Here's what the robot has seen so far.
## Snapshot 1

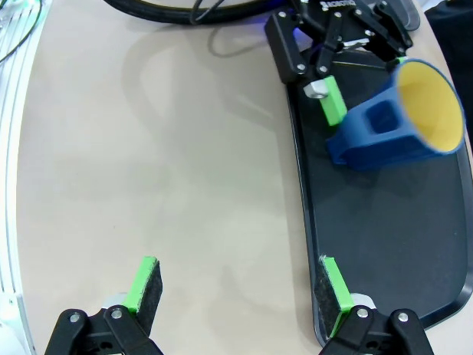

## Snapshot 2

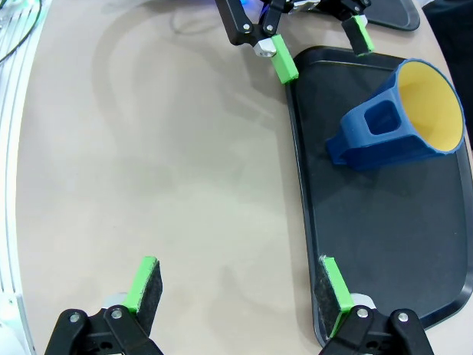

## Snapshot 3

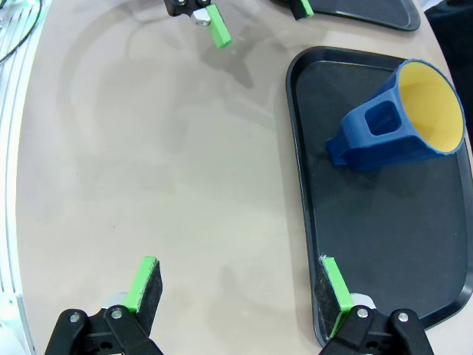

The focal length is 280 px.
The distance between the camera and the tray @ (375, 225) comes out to 265 mm.
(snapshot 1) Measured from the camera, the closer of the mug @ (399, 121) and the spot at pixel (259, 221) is the mug @ (399, 121).
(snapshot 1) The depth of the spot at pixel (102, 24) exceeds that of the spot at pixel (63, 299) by 54 mm.
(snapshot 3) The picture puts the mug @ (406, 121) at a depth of 155 mm.
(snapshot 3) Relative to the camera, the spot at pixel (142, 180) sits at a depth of 251 mm.
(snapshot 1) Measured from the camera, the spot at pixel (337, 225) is 261 mm away.
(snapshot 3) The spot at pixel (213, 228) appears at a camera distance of 251 mm.
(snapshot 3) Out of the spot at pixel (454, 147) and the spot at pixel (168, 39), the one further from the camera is the spot at pixel (168, 39).
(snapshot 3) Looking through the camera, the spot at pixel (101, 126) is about 256 mm away.
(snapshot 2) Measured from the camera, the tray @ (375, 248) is 261 mm away.
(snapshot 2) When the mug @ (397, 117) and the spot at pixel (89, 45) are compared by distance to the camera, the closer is the mug @ (397, 117).
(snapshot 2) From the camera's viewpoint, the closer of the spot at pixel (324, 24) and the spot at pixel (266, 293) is the spot at pixel (266, 293).
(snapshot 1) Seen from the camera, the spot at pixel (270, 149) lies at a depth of 270 mm.
